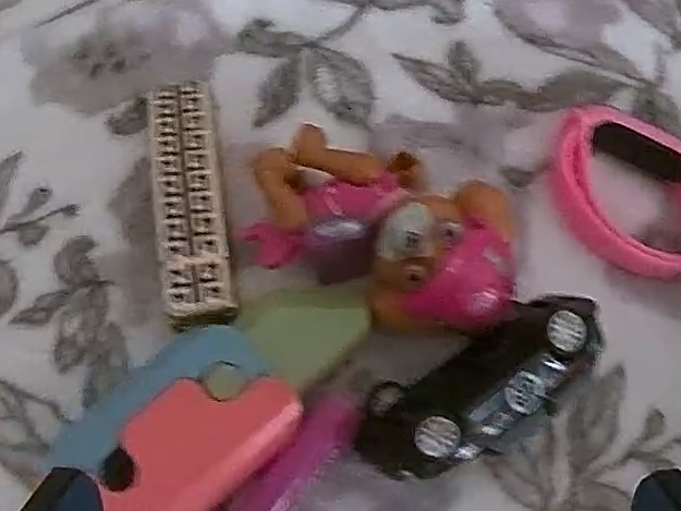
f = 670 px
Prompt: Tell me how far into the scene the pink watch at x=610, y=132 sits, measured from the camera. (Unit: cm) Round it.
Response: 21 centimeters, roughly.

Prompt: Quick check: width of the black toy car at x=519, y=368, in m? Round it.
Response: It measures about 0.03 meters.

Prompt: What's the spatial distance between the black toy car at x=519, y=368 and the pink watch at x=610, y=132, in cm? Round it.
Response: Around 10 centimeters.

